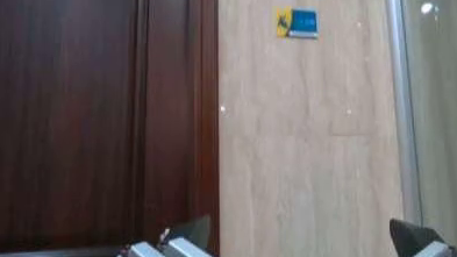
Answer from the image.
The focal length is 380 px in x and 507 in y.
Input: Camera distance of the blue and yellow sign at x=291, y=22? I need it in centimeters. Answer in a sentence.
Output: The distance between the lens and the blue and yellow sign at x=291, y=22 is 104.1 cm.
